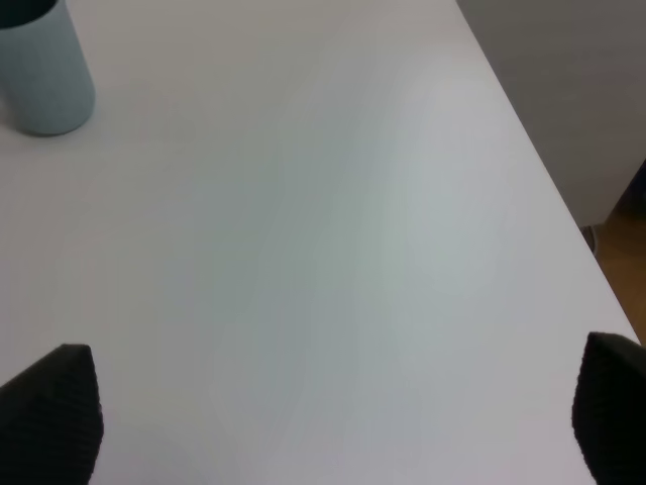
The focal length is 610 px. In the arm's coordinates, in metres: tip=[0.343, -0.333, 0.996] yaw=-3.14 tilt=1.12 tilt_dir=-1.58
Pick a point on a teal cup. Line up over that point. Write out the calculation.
Teal cup: pixel (42, 66)
Going straight down, the gripper lands: below the image
Gap right in the image ≈ -0.179 m
Gap up in the image ≈ 0.309 m
Image right, in the arm's axes = (cos(yaw), sin(yaw)) = (cos(-3.14), sin(-3.14)) = (-1.000, -0.002)
Image up, in the arm's axes = (-sin(yaw), cos(yaw)) = (0.002, -1.000)
Move = gap right · image right + gap up · image up = -0.179 · (-1.000, -0.002) + 0.309 · (0.002, -1.000) = (0.180, -0.309) m
New position = tip + move = (0.343, -0.333) + (0.180, -0.309) = (0.523, -0.642) m
Distance to move = √(0.180² + (-0.309)²) = 0.358 m
Already lined up (within 0.02 m)? 0.358 ≥ 0.02, so no
